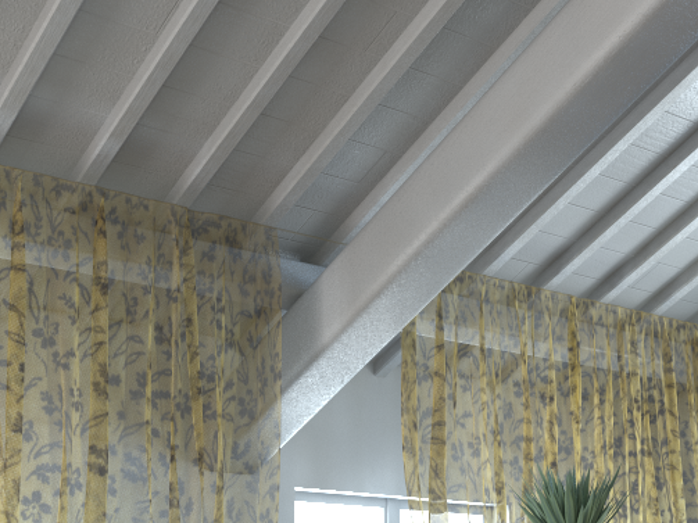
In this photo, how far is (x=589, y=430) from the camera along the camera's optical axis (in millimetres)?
12833

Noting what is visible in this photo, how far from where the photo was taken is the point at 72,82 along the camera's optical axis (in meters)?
4.35

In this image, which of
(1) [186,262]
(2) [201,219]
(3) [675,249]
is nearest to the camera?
(3) [675,249]

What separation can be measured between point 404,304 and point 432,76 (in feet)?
2.98

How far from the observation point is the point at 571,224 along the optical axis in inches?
235

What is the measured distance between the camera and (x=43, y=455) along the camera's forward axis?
9623 millimetres

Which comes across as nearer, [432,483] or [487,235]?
[487,235]

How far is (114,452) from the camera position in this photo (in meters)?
9.89

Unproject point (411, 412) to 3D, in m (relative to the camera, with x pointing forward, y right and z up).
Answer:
(15.85, 0.80, -1.95)

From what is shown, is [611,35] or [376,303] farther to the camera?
[376,303]

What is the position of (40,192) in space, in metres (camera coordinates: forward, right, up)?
(10.07, -2.54, 0.57)

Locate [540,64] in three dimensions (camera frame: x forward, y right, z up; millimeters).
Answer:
(4398, 664, 683)

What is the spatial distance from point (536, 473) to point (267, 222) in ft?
22.9

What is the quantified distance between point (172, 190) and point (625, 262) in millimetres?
2566

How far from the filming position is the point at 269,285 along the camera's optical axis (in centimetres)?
1067

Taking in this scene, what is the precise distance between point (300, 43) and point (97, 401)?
33.9 feet

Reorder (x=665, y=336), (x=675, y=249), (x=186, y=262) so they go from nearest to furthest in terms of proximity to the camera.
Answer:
(x=675, y=249)
(x=186, y=262)
(x=665, y=336)

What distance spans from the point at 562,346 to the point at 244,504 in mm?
3893

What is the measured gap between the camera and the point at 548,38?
173 inches

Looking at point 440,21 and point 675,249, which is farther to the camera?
point 675,249

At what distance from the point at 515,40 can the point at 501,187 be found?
606 millimetres

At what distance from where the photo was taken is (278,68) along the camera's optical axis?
4.51m

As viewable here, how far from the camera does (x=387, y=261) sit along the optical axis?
4.86 m
